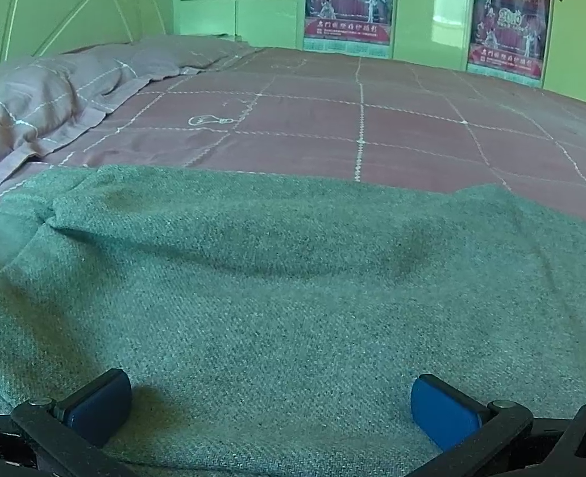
(1) Give the pixel coordinates of the pink sheet. If it isn't there, say "missing".
Solution: x=387, y=127
(2) From where this photo was taken, how far away is the point at x=286, y=311? A rough figure will do.
Solution: About 0.18 meters from the camera.
